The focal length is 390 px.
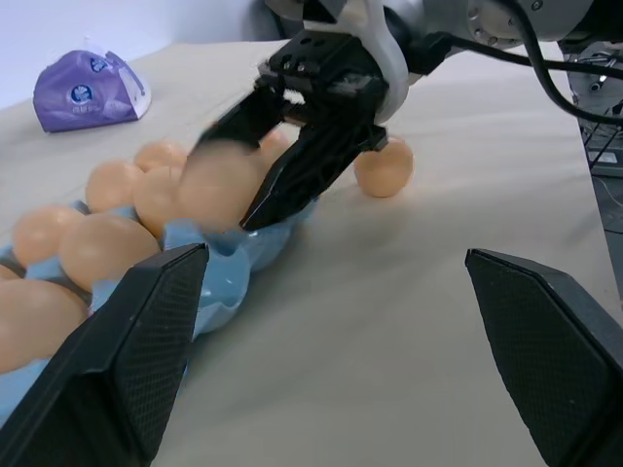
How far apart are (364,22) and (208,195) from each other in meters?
0.110

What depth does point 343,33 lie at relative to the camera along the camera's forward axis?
187 mm

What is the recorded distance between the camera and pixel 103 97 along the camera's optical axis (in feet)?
1.509

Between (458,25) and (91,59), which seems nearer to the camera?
(458,25)

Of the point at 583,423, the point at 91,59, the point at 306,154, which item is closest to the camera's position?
the point at 583,423

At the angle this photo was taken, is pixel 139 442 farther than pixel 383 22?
No

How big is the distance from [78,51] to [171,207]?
366 mm

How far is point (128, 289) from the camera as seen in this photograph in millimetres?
71

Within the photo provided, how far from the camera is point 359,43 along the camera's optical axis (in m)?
0.185

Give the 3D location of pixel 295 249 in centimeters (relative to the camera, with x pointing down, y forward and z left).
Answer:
(1.0, 24.8, 1.0)

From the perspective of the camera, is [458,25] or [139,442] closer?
[139,442]

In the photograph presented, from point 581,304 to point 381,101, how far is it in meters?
0.148

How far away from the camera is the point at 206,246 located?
10.4 cm

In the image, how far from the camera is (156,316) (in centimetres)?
7.0

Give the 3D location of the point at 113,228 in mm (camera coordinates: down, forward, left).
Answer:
(-3, 186, 96)

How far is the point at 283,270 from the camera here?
233 mm

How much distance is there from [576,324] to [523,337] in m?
0.015

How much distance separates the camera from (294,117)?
0.712 ft

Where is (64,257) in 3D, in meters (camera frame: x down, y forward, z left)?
(0.011, 0.180, 0.116)

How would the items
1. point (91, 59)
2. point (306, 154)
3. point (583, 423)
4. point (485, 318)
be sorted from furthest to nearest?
point (91, 59) → point (306, 154) → point (485, 318) → point (583, 423)

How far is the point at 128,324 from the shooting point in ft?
0.205

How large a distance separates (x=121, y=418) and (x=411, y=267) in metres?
0.186

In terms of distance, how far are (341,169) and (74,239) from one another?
0.437ft
